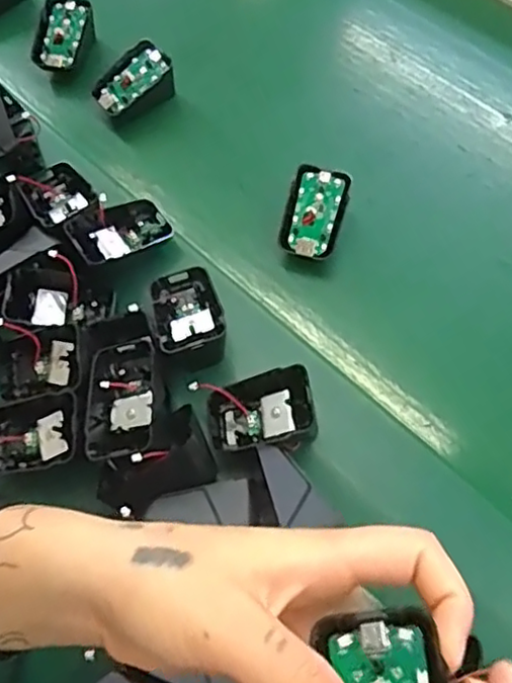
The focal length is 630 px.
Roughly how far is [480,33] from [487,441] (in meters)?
0.397

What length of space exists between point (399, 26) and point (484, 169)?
20.2 cm

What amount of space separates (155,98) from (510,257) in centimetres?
32.3

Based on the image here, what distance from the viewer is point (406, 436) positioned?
1.399 feet

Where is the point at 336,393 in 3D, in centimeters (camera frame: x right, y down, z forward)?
(5.5, 3.4, 43.3)

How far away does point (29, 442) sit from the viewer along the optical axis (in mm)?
418

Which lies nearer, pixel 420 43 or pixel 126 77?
pixel 126 77

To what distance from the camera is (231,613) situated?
0.211 metres

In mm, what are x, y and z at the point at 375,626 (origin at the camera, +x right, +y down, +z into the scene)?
(42, 97, 226)

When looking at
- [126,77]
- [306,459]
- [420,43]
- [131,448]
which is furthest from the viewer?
[420,43]

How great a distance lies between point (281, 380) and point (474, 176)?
248 millimetres

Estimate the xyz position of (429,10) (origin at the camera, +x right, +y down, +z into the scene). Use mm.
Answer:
(177, -338, 604)

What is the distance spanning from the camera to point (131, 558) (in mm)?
233

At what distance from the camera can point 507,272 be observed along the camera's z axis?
0.467 m

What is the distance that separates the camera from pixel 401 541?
0.779 feet

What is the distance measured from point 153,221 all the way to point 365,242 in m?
0.163

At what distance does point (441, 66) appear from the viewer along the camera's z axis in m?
0.551

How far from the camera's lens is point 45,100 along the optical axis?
22.00 inches

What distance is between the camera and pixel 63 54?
0.550 metres

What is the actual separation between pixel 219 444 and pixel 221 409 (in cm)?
2.4

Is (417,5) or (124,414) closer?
(124,414)

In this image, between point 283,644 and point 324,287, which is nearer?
point 283,644

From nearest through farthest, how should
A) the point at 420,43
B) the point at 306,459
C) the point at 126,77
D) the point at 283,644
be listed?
1. the point at 283,644
2. the point at 306,459
3. the point at 126,77
4. the point at 420,43
